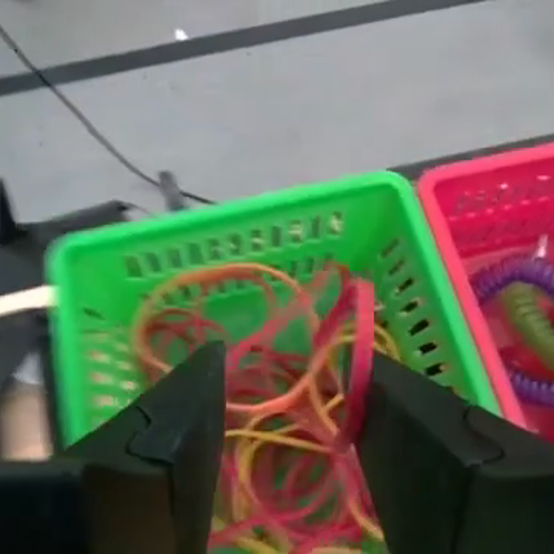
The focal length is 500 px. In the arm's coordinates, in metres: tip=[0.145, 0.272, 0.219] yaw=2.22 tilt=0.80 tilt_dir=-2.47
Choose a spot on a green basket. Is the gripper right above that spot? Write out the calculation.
Green basket: at (93, 310)
Going straight down, the gripper lands at: (276, 422)
Error right in the image ≈ -0.060 m
Error up in the image ≈ 0.032 m
Image right, in the arm's axes = (cos(yaw), sin(yaw)) = (cos(2.22), sin(2.22)) = (-0.605, 0.797)
Image up, in the arm's axes = (-sin(yaw), cos(yaw)) = (-0.797, -0.605)
Move = error right × image right + error up × image up = -0.060 × (-0.605, 0.797) + 0.032 × (-0.797, -0.605) = (0.011, -0.067) m
Goal = tip + move = (0.145, 0.272) + (0.011, -0.067) = (0.156, 0.205) m
Distance to move = √(0.011² + (-0.067)²) = 0.068 m
Lined up (within 0.02 m)? 0.068 ≥ 0.02, so no
